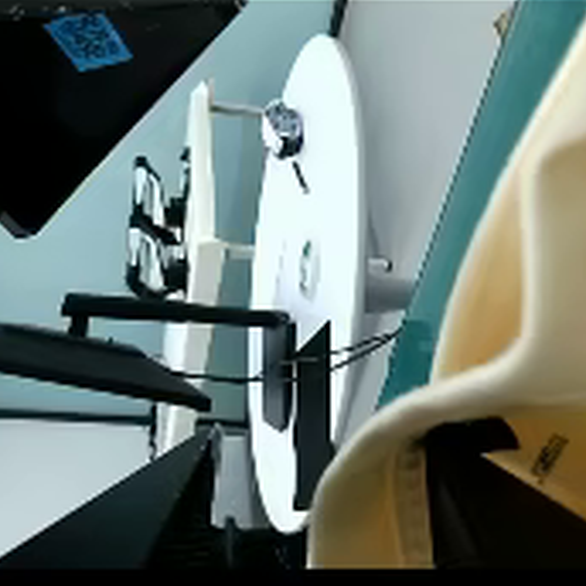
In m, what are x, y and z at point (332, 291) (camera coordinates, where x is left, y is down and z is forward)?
(-0.051, -0.002, 1.024)

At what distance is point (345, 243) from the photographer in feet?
3.23

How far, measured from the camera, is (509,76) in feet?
1.50

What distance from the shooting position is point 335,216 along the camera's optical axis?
1.03 meters

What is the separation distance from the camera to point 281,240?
1.30 meters

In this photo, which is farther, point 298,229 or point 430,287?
point 298,229

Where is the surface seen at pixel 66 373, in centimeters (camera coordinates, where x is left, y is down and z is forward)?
(27.9, 9.9, 95.1)

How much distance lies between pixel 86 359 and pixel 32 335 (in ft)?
0.35

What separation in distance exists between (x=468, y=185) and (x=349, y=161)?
50.1 cm

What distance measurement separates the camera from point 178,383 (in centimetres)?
102.7

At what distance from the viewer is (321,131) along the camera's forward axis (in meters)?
1.11

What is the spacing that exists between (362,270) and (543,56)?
1.782 ft

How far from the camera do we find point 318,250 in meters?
1.09

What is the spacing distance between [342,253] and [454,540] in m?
0.87

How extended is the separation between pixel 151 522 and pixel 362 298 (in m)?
0.84

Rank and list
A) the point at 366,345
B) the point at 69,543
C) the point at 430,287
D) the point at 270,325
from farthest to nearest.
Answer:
the point at 270,325 > the point at 366,345 > the point at 430,287 > the point at 69,543

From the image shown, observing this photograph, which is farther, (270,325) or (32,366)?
(270,325)

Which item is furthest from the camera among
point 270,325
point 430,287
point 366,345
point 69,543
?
point 270,325

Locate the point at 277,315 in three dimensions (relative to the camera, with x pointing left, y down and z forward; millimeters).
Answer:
(25, 36, 1274)

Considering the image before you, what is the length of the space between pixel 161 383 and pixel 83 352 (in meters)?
0.12

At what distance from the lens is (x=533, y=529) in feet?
0.37

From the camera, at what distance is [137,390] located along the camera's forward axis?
97.8 cm

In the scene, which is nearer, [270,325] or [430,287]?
[430,287]
